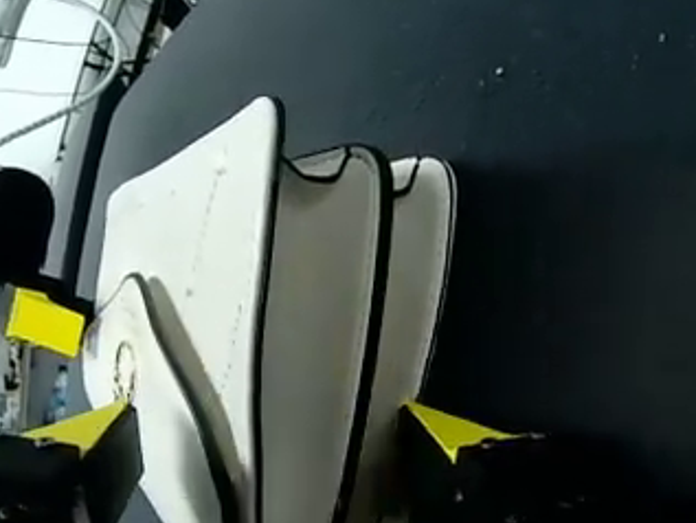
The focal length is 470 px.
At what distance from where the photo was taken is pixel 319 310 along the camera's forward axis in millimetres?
103

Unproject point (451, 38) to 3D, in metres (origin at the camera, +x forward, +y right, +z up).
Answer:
(0.136, 0.036, 0.071)

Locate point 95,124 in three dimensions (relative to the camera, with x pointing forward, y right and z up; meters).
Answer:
(0.996, -0.618, 0.345)

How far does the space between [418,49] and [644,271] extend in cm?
10.4

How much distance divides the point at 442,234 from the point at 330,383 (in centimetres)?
5.0

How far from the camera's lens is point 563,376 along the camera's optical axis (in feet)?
0.32

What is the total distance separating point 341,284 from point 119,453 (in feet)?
0.21

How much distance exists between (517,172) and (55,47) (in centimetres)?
506.0

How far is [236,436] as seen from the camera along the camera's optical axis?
9.1 cm

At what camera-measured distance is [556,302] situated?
101 millimetres

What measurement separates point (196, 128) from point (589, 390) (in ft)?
0.98

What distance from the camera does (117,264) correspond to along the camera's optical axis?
0.20 m

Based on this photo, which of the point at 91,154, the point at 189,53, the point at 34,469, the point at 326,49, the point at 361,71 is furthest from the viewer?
the point at 91,154

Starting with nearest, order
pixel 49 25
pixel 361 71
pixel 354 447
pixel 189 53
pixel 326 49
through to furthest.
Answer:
pixel 354 447 → pixel 361 71 → pixel 326 49 → pixel 189 53 → pixel 49 25

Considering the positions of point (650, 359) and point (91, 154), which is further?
point (91, 154)

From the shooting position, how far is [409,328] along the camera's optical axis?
0.392 feet

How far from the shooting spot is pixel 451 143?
13.2 centimetres

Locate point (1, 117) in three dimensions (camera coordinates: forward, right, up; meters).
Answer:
(3.351, -3.238, 1.383)

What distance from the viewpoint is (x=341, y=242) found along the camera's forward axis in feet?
0.35

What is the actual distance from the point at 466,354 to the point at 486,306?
1.4 cm

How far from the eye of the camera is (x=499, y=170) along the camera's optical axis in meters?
0.12

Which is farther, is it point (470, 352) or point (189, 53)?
point (189, 53)
